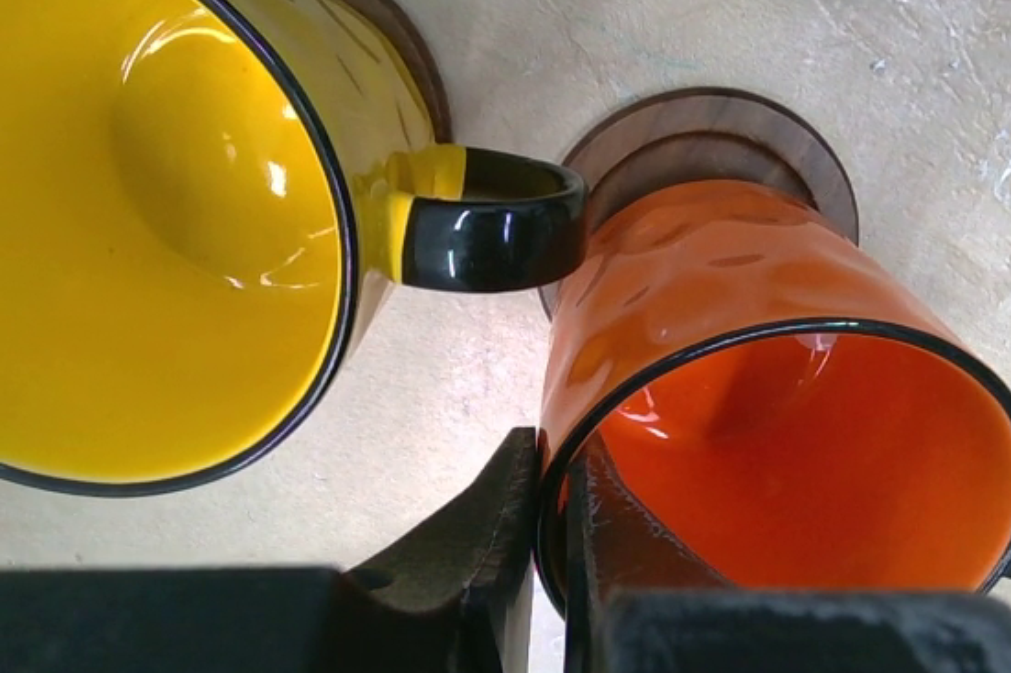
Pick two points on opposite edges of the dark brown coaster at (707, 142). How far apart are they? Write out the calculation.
True span ≈ 7.3 cm
Edges: (566, 156), (841, 167)
Span in the image = sqrt((841 - 566)^2 + (167 - 156)^2) = 275 px
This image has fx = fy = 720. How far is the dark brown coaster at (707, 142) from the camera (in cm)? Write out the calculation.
Depth = focal length * true span / span in the image = 720 * 7.3 / 275 = 19.1 cm
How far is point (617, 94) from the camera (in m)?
0.185
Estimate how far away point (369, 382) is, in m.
0.216
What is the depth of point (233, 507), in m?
0.232
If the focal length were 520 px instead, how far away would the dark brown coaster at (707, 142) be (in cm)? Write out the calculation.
Depth = focal length * true span / span in the image = 520 * 7.3 / 275 = 13.8 cm
